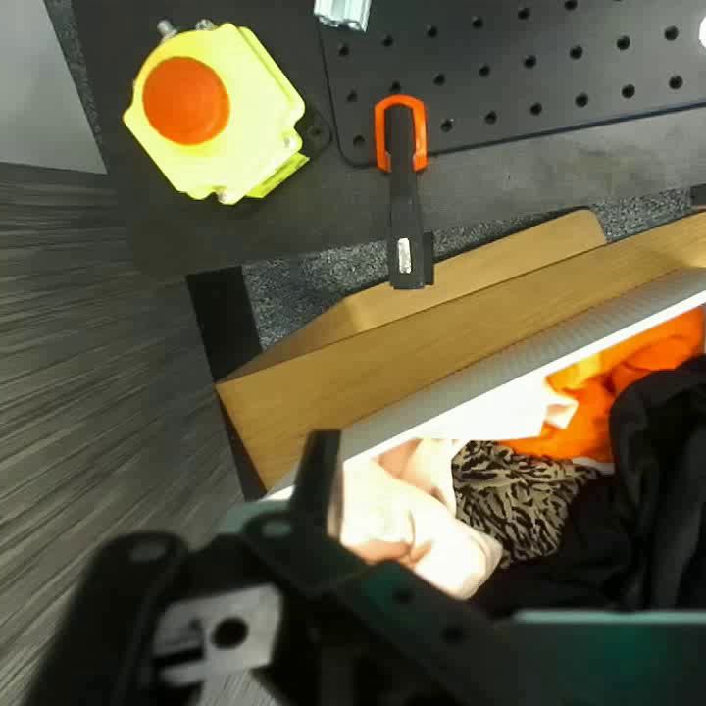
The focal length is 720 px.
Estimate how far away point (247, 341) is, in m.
1.227
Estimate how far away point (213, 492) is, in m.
0.989
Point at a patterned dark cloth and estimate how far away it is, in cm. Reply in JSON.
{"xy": [515, 488], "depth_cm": 54.9}
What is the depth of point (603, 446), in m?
0.538
